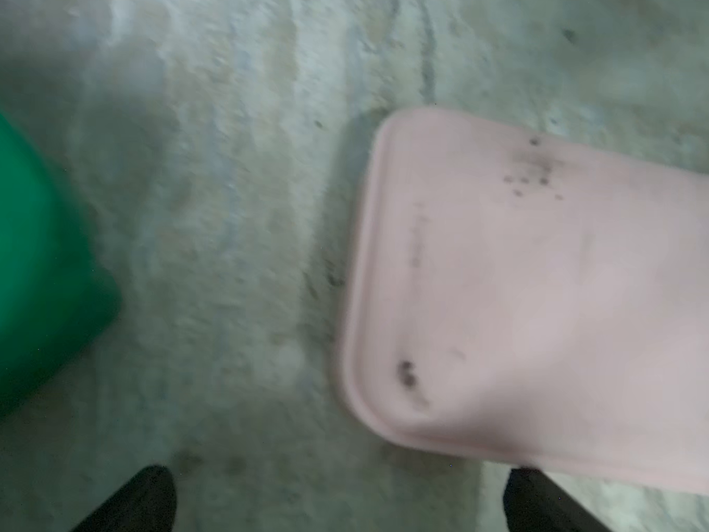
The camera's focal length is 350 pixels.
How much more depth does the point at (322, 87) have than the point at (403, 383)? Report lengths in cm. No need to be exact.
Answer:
roughly 4 cm
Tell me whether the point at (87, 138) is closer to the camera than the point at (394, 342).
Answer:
no
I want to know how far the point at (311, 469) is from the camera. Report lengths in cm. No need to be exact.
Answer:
roughly 10 cm
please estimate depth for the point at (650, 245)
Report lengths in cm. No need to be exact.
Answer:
roughly 11 cm
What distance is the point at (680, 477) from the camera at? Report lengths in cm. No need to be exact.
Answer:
roughly 10 cm
